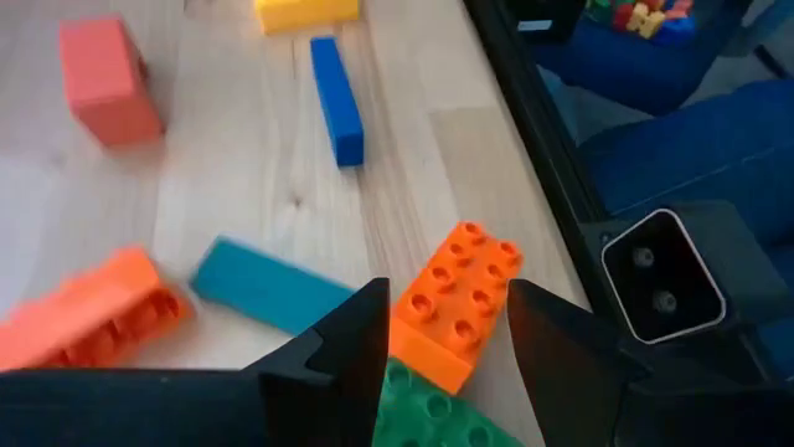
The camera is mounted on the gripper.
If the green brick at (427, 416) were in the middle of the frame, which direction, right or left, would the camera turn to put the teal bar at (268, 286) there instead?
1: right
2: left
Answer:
2
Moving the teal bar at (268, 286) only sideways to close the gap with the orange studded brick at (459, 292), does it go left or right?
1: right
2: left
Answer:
1
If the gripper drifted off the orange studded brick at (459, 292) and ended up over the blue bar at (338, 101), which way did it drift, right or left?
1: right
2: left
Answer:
2
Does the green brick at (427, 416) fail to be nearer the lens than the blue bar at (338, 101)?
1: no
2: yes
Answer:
1
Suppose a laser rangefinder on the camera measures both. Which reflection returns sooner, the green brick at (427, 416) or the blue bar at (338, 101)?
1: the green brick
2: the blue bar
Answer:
1
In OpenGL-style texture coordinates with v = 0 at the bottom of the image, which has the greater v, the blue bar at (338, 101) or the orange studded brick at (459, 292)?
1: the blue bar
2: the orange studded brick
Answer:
1
